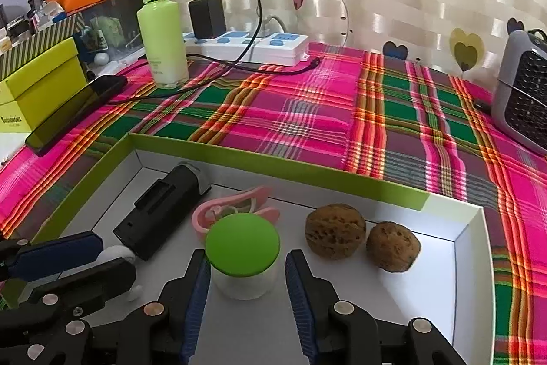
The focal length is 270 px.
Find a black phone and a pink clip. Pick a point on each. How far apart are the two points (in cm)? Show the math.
Black phone: at (98, 92), depth: about 30.3 cm
Pink clip: at (248, 202), depth: about 15.4 cm
Gap in the image plane: about 24.2 cm
Depth gap = 30.3 - 15.4 = 14.9 cm
Total distance = sqrt(gap in the image plane^2 + depth gap^2) = sqrt(24.2^2 + 14.9^2) = 28.4 cm
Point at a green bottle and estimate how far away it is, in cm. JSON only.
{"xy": [159, 15], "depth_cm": 23.8}
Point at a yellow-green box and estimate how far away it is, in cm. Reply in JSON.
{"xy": [31, 94], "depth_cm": 28.3}
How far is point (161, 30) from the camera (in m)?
0.251
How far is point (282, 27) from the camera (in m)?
0.402
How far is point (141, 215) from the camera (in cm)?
14.7
